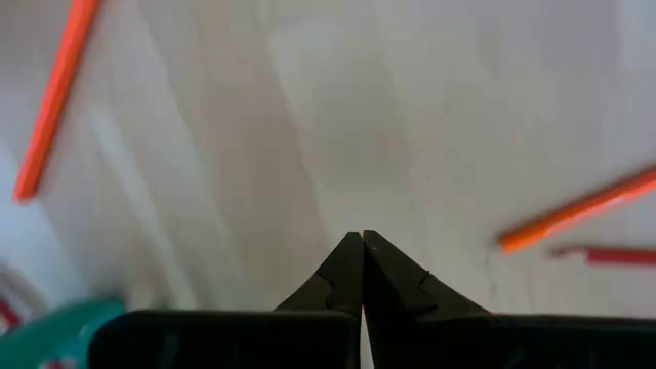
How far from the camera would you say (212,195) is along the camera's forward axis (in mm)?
162

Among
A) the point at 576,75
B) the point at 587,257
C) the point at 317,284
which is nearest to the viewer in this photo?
the point at 317,284

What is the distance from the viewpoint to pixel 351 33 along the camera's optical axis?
13.8 centimetres

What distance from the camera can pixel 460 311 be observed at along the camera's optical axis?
5.8 cm

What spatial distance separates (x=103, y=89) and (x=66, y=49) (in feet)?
0.068

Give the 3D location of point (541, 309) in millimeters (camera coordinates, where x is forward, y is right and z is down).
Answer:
(169, 108, 62)

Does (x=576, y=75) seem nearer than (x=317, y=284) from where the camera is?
No

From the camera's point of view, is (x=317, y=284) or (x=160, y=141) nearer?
(x=317, y=284)

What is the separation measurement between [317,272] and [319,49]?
102 mm

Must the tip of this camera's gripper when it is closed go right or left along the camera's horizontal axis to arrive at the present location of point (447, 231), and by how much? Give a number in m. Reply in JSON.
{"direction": "right", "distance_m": 0.046}

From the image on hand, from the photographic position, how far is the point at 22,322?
0.623 feet

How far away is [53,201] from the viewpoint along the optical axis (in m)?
0.167

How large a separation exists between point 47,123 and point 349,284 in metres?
0.170

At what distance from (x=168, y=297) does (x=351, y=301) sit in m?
0.155

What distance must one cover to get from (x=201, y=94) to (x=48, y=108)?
0.073 metres

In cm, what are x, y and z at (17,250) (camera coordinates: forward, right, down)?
(17.7, -16.8, 3.4)

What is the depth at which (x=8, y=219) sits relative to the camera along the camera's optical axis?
0.563 feet

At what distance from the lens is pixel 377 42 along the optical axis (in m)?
0.138

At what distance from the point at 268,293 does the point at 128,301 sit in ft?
0.260

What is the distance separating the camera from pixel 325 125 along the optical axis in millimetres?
149

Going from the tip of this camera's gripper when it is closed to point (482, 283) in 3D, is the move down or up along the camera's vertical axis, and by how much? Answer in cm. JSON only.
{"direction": "down", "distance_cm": 2.9}

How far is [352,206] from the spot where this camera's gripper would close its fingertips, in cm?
5.1

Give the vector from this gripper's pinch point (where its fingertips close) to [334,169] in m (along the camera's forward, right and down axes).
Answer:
(0.045, -0.008, -0.028)

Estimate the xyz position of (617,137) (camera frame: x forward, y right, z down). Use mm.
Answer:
(143, 125, -22)

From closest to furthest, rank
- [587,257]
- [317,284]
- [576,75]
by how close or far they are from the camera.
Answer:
[317,284], [576,75], [587,257]

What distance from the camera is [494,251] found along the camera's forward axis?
0.161 meters
